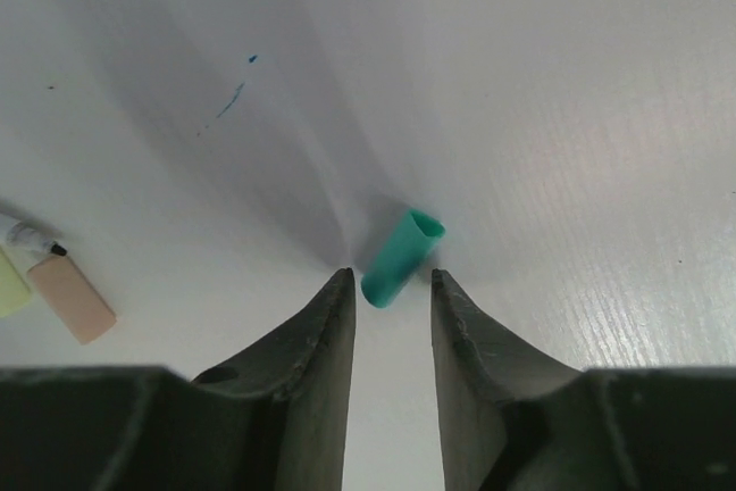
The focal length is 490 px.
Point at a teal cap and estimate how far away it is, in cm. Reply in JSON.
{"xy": [417, 235], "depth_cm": 13.8}
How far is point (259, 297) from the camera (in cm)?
16.3
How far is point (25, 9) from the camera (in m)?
0.125
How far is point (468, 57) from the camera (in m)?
0.121
